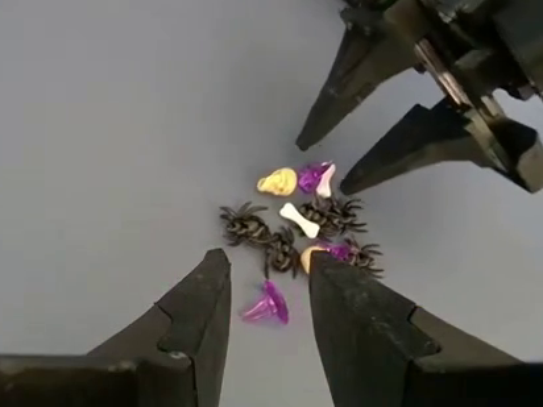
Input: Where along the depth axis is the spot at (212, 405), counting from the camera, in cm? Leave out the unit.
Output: 7.9
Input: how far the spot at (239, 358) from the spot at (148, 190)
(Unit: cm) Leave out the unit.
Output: 9.4
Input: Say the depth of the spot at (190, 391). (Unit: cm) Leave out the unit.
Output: 5.6
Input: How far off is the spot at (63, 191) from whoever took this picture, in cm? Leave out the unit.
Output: 18.9
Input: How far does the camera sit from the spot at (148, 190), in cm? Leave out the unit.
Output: 21.2
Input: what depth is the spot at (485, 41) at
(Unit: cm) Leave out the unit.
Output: 21.8
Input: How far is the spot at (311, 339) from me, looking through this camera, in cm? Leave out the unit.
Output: 23.2
